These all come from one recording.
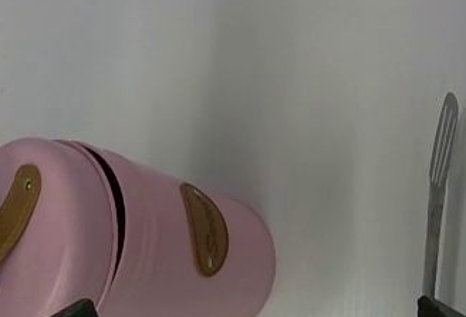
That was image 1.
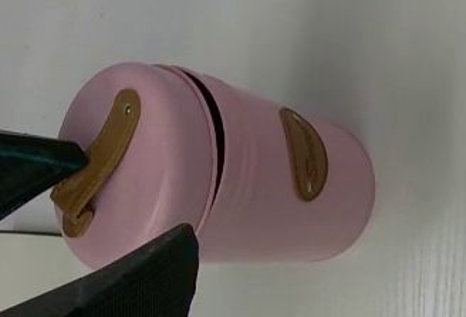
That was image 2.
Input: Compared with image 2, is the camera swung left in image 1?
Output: no
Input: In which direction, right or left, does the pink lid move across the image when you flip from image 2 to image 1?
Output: left
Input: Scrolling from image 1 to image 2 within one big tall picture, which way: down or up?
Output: down
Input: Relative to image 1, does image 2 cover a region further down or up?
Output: down
